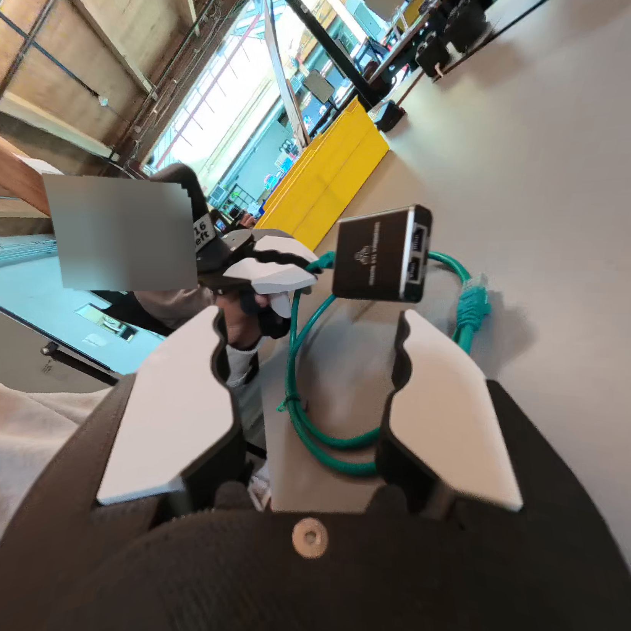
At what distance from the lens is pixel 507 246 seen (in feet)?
0.617

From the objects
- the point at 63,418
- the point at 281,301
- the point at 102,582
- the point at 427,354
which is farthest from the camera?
the point at 63,418

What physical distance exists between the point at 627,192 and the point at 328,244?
399 millimetres

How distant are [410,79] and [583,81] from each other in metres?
0.758

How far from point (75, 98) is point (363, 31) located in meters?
4.245

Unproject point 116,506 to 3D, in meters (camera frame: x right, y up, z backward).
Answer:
(-0.038, -0.036, -0.057)

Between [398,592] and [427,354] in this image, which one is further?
[427,354]

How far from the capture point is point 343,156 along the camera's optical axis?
54.5 cm

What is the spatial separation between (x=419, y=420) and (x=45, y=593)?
7.5 cm

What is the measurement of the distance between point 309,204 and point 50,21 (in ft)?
15.189

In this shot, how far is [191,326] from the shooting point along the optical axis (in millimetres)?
110

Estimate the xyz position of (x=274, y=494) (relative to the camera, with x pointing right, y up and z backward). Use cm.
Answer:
(-3.1, -13.4, -22.4)

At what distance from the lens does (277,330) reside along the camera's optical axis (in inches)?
13.01

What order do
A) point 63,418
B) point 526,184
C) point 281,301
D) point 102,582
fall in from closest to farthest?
point 102,582, point 526,184, point 281,301, point 63,418

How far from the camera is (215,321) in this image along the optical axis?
11.4 centimetres

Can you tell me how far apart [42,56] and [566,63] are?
198.44 inches

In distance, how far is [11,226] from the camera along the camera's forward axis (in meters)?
4.614

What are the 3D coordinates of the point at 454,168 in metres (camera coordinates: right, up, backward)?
(0.138, 0.146, -0.313)

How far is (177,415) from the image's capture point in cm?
7.5

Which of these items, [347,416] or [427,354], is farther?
[347,416]

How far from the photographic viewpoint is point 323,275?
0.446 m

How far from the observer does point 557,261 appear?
6.11 inches

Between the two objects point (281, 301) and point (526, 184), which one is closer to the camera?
point (526, 184)
